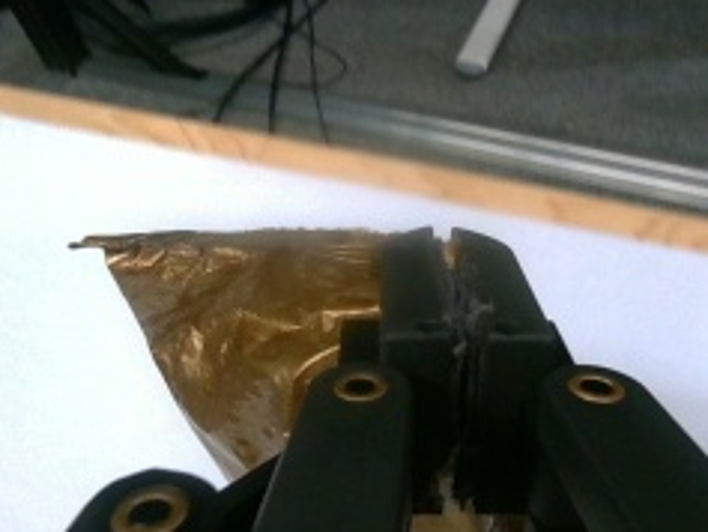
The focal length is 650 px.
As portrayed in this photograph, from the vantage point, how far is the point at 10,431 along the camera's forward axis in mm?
310

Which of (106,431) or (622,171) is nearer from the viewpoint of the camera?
(106,431)

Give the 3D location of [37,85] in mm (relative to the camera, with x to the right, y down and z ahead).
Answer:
(-764, -437, 1581)

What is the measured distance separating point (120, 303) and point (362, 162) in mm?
165

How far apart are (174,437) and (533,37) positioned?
1391 millimetres

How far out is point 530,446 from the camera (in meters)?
0.079

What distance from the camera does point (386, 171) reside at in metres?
0.400

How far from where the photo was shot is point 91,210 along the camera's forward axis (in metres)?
0.390

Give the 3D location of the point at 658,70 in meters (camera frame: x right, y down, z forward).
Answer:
(0.642, -0.412, 1.335)

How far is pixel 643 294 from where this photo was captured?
1.009 ft

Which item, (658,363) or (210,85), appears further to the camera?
(210,85)

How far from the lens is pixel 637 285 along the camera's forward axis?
310 millimetres

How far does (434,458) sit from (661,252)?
10.93 inches

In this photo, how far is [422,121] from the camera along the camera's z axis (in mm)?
1341

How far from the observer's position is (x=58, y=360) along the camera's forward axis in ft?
1.081

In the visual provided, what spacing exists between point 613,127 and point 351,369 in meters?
1.318

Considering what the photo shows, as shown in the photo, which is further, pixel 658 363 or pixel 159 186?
pixel 159 186
